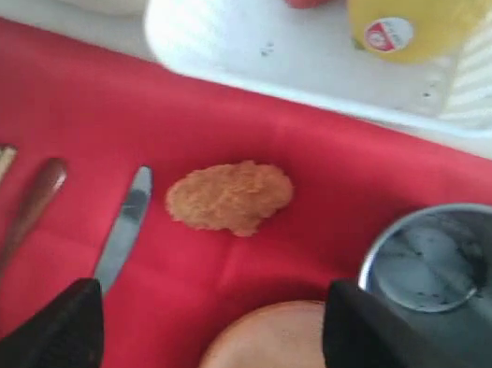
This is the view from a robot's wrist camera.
Should a centred tool travel away from or towards the left side of the frame to grab the lemon?
away from
Would pulling the lemon to the left bring it closer to the centre of the photo?
yes
